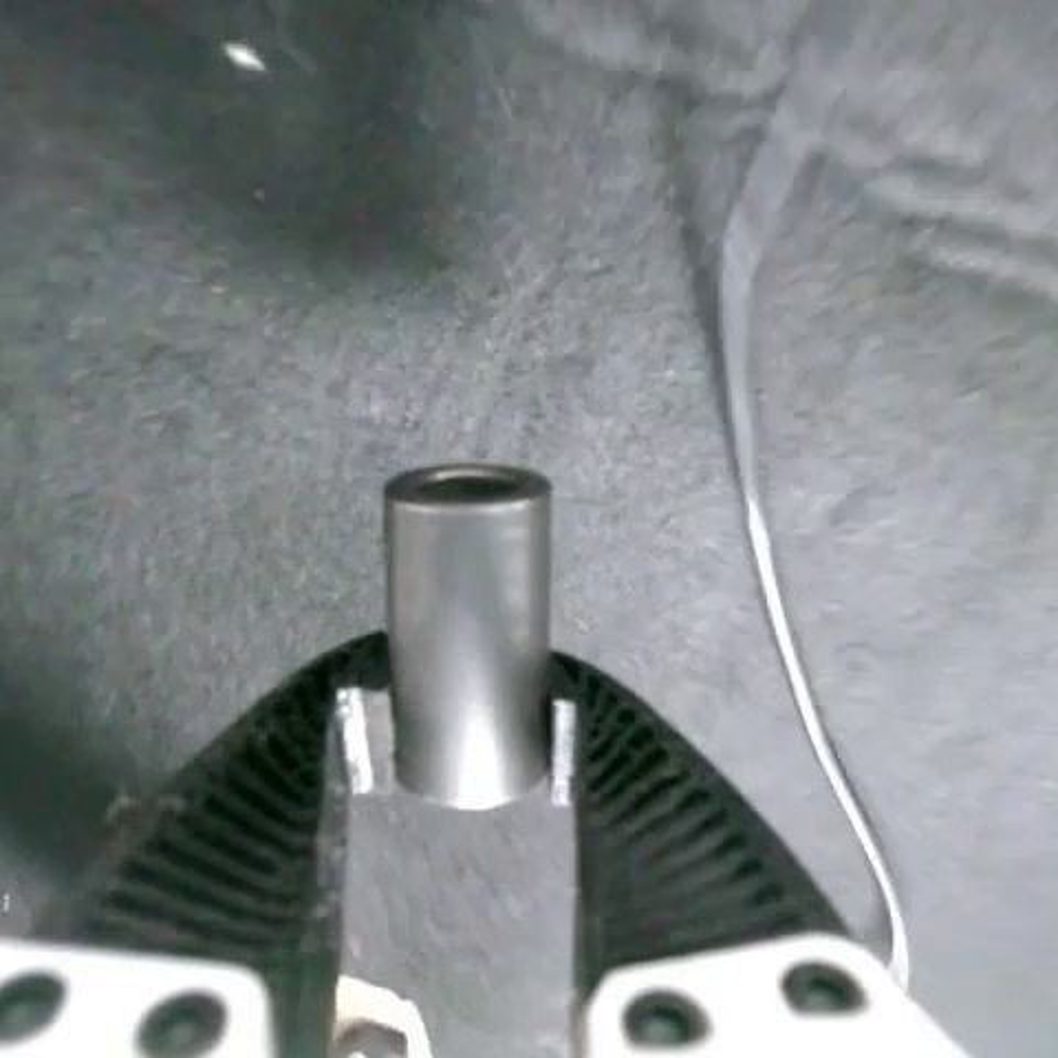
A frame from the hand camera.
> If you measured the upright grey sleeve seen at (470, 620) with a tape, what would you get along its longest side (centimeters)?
3.9cm
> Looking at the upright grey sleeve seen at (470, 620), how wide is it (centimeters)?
1.8cm
